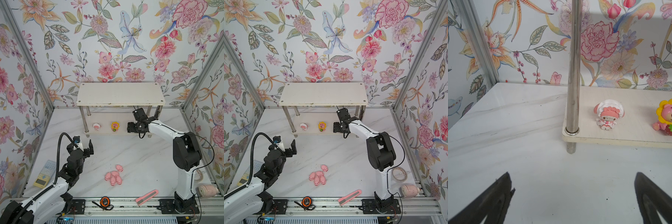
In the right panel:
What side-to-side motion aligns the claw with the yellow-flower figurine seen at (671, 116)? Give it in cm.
18.9 to the right
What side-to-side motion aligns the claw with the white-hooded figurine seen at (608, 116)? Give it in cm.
6.7 to the right
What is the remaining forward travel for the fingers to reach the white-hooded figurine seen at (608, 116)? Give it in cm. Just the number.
14.6
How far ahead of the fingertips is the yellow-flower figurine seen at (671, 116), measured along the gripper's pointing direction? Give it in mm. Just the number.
148
